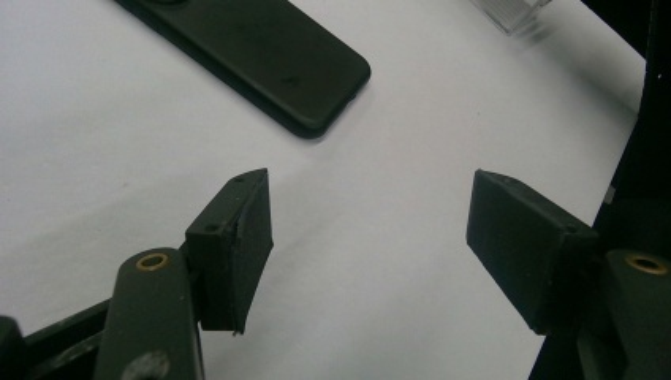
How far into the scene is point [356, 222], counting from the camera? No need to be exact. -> approximately 173 mm
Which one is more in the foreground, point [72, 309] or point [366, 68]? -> point [72, 309]
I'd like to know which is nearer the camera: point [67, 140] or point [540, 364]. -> point [67, 140]
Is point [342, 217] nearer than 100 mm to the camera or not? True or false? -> false
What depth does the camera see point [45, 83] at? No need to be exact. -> approximately 144 mm
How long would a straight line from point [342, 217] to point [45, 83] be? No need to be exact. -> approximately 142 mm
